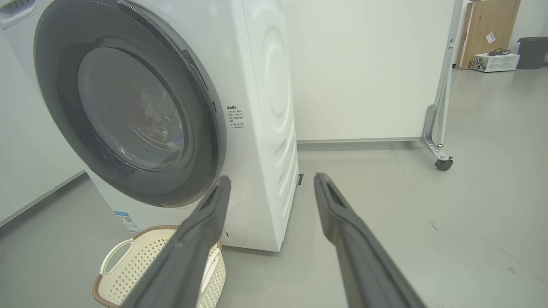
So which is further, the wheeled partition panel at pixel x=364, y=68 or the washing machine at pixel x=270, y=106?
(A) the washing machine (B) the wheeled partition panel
(B)
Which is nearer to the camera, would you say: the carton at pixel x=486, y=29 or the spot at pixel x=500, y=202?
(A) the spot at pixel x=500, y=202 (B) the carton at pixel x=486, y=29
(A)
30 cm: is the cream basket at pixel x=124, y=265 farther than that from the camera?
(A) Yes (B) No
(A)
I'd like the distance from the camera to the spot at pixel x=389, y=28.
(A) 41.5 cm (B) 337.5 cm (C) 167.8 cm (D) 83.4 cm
(D)
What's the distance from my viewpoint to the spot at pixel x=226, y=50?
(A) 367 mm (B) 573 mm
(A)
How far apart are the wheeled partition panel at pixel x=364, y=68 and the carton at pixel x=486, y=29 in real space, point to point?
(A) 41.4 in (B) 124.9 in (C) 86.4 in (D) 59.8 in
(C)
